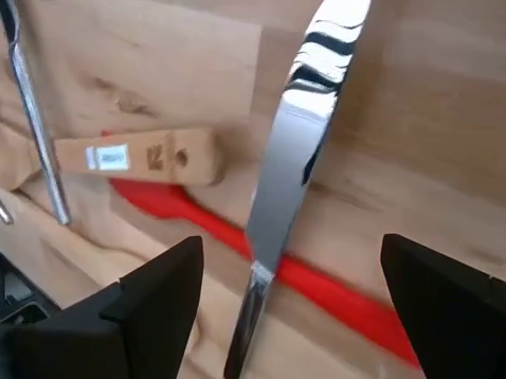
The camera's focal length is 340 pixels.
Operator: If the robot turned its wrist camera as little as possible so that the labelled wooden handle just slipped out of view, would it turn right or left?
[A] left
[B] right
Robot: [B] right
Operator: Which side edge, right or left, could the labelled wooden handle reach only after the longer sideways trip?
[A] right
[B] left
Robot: [A] right
